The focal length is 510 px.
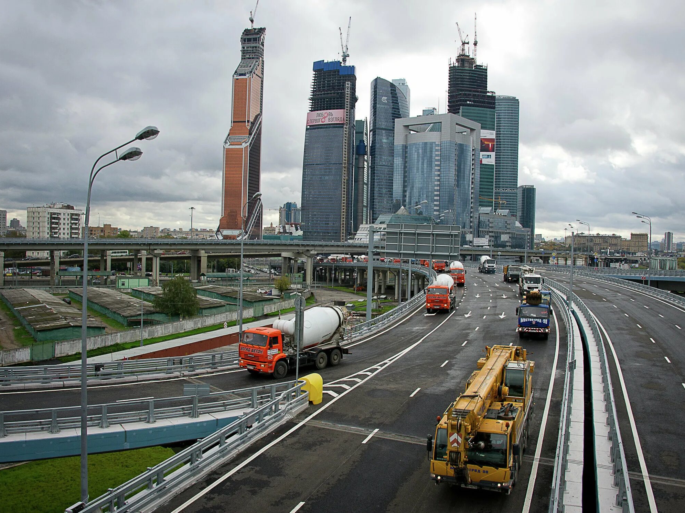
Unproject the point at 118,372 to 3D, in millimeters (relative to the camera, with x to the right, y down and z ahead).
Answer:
(-10720, 5610, 24657)

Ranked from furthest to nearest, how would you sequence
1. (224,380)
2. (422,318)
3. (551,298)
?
(551,298)
(422,318)
(224,380)

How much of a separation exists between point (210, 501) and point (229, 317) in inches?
1797

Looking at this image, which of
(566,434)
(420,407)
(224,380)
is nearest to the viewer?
(566,434)

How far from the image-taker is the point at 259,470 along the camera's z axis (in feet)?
48.4

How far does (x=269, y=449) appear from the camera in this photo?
16.3 meters

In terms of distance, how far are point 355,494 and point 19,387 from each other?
17.5 m

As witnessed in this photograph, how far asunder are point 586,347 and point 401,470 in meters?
20.1

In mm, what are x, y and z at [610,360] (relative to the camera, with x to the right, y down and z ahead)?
(15687, 6086, 29202)

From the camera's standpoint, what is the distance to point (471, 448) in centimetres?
1237

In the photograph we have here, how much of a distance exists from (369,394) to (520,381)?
7850mm

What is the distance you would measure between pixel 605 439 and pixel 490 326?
25.1 m

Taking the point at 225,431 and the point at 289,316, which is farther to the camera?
the point at 289,316

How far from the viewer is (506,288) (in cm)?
7031

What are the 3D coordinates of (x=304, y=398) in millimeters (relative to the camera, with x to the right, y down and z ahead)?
(-1547, 5783, 20706)

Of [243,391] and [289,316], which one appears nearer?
[243,391]

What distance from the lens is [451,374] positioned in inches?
1028

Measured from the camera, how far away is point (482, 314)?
47327 mm

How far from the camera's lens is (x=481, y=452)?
40.7ft

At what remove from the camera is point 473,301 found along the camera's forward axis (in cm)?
5666

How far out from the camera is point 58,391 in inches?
897

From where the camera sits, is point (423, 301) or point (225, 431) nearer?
point (225, 431)

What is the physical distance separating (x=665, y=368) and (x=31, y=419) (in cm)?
2976
